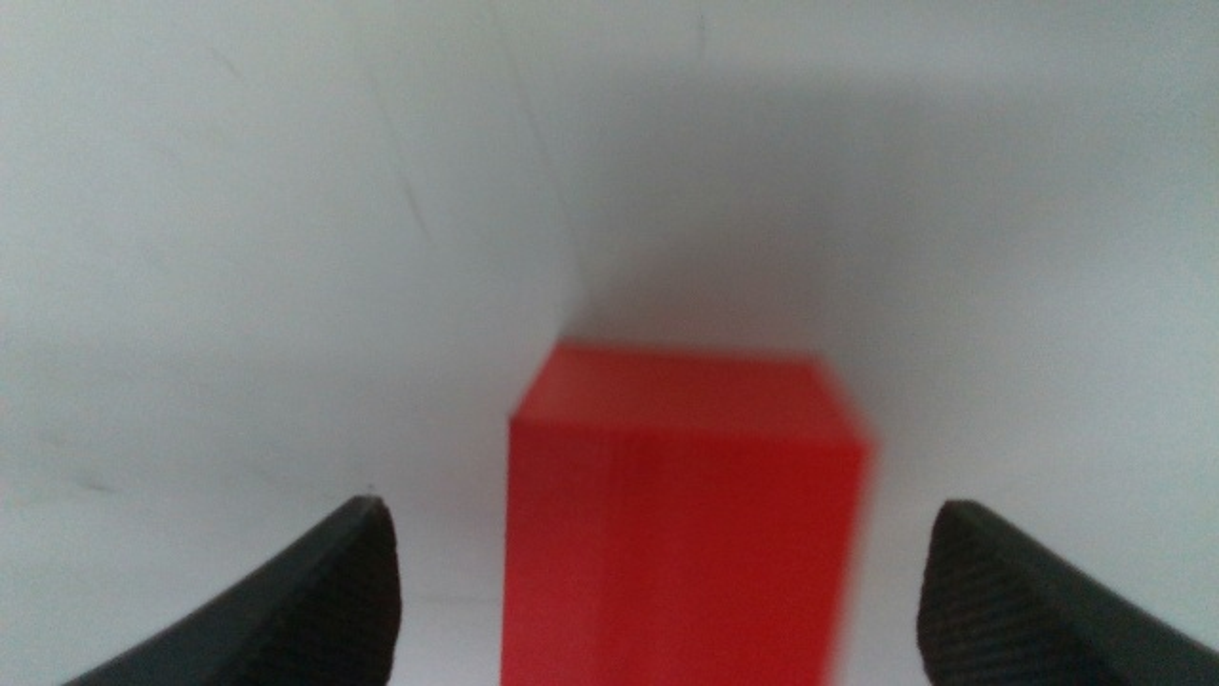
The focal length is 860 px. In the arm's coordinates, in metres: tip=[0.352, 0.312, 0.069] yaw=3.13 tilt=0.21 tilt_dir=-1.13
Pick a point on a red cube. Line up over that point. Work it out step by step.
Red cube: pixel (679, 513)
Spot straight below the gripper: (662, 529)
Error right in the image ≈ 0.003 m
Error up in the image ≈ 0.003 m
Image right, in the arm's axes = (cos(yaw), sin(yaw)) = (cos(3.13), sin(3.13)) = (-1.000, 0.012)
Image up, in the arm's axes = (-sin(yaw), cos(yaw)) = (-0.012, -1.000)
Move = error right × image right + error up × image up = 0.003 × (-1.000, 0.012) + 0.003 × (-0.012, -1.000) = (-0.003, -0.003) m
New position = tip + move = (0.352, 0.312) + (-0.003, -0.003) = (0.349, 0.309) m
Distance to move = √((-0.003)² + (-0.003)²) = 0.004 m
Lined up before the move (within 0.02 m)? 0.004 < 0.02, so yes
